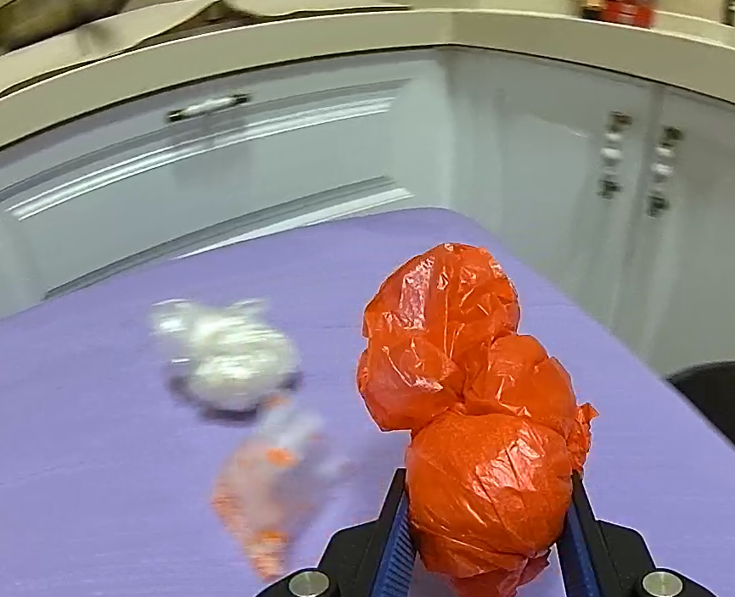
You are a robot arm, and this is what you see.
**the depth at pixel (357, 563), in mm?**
About 85 mm.

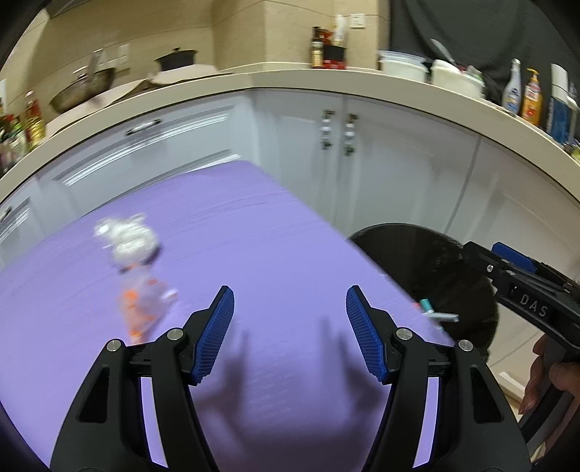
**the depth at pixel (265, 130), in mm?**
About 773 mm.

